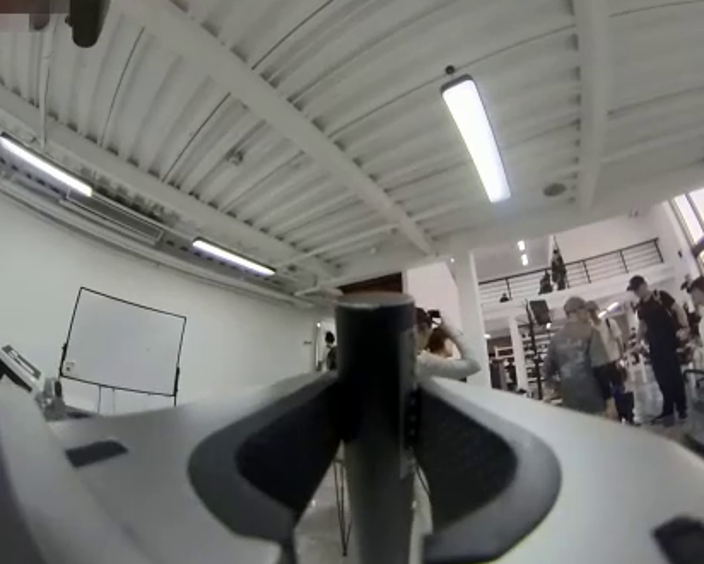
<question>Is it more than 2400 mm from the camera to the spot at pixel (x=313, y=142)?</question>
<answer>No.</answer>
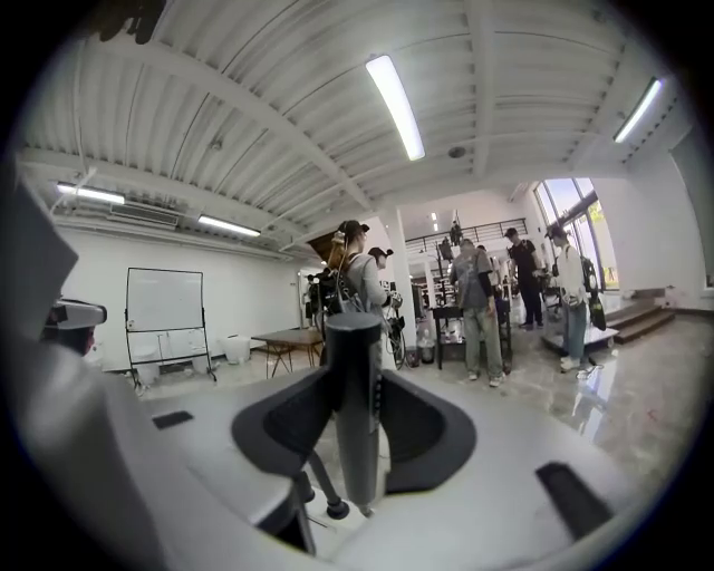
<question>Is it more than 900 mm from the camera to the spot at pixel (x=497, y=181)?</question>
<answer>Yes.</answer>
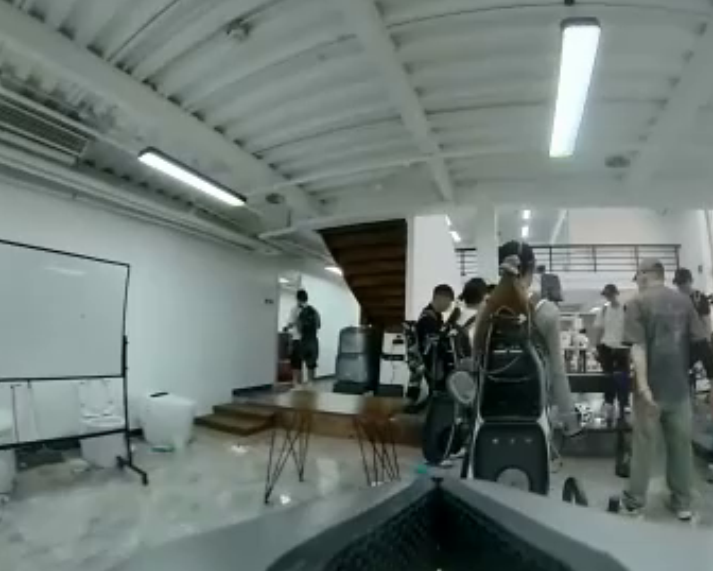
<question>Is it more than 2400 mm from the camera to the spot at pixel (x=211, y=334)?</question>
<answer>Yes.</answer>
